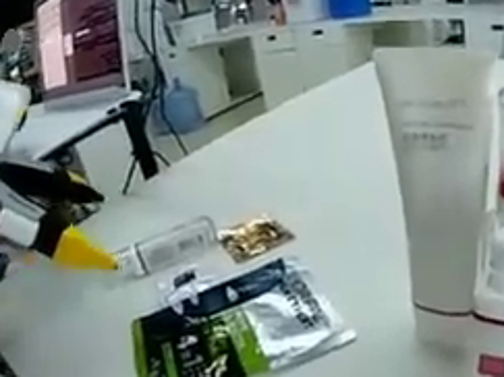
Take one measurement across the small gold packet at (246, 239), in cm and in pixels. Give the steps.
Actual size ≈ 6.1 cm
Opposite edges: (225, 249), (280, 225)
Size in the image = √((280 - 225)² + (249 - 225)²) = 60 px
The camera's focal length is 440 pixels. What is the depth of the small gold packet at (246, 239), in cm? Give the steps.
Distance = focal length · actual size / size in the image = 440 · 6.1 / 60 = 44.7 cm
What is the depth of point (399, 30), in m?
2.988
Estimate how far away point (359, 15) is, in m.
2.619
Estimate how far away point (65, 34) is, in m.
0.627
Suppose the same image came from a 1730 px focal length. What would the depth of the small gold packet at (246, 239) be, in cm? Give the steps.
Distance = focal length · actual size / size in the image = 1730 · 6.1 / 60 = 175.9 cm
